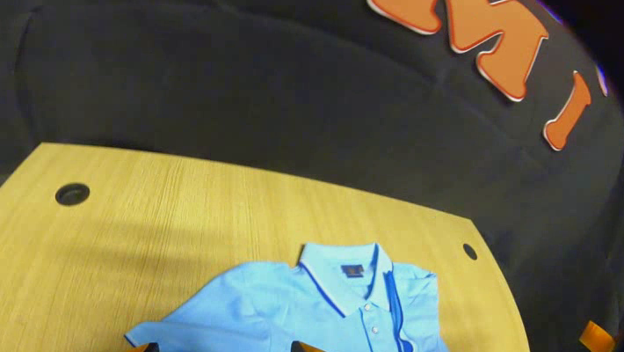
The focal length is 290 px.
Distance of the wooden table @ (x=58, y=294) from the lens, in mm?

Approximately 190 millimeters.

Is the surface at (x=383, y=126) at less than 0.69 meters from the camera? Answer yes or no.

Yes

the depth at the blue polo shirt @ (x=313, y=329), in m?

Depth: 0.288 meters.

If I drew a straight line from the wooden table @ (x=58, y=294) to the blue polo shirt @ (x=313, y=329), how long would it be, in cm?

My estimate is 31.1 centimeters.

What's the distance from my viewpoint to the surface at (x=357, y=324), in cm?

I'd say 31.4 centimeters.

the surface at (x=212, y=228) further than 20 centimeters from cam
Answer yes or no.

Yes

